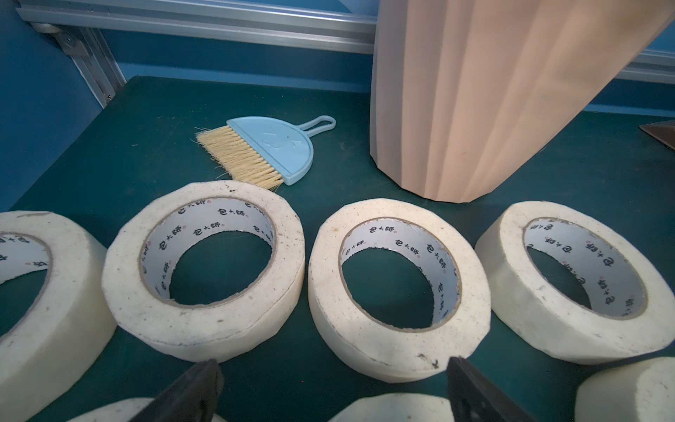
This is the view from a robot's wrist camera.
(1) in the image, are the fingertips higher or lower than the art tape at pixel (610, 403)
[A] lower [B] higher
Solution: B
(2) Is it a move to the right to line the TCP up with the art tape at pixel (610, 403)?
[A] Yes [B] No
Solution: A
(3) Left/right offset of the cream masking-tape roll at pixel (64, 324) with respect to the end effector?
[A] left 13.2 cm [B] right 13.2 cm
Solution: A
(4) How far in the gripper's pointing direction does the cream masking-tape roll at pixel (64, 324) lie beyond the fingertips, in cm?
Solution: 1.8 cm
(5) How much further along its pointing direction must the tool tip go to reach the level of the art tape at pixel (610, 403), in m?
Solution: 0.008 m
